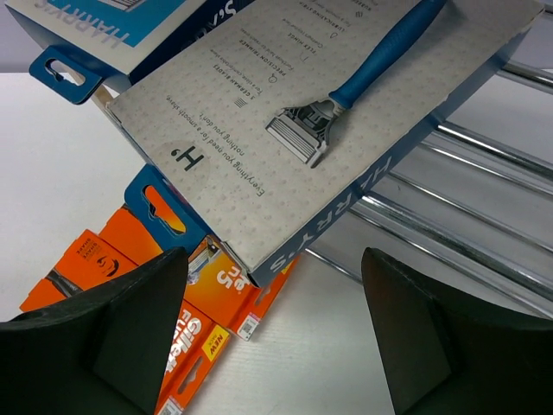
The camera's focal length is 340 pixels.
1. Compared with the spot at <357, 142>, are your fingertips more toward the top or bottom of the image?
bottom
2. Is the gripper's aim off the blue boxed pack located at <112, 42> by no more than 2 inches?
no
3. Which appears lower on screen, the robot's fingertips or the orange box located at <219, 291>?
the orange box located at <219, 291>
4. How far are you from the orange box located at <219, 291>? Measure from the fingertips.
7.6 inches
